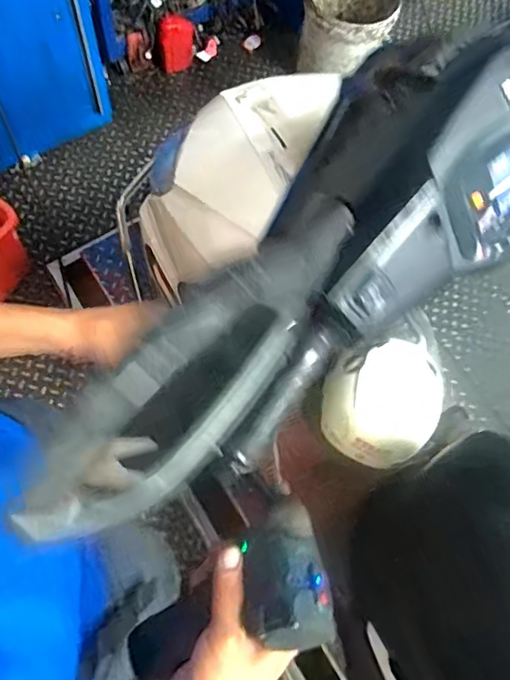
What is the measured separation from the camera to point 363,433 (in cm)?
98.3

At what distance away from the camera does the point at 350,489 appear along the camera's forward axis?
108.1 centimetres

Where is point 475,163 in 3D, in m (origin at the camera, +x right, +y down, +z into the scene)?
(0.164, -0.135, 0.399)

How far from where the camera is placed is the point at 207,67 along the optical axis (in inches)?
76.77

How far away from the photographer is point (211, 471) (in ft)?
1.26

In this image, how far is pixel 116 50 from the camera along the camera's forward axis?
1769 mm

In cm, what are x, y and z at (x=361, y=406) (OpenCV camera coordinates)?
(18.8, 11.2, 98.2)

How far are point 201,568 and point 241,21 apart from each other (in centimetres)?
200.5

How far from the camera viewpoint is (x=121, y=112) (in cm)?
179.8

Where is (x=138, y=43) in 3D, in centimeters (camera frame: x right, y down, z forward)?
(-40.9, -104.4, 177.0)

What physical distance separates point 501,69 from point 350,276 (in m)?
0.20

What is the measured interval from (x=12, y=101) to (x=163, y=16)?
0.60 metres

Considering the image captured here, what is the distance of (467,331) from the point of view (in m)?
1.72

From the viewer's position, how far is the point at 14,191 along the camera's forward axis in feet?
5.75

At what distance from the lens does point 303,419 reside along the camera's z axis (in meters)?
1.09
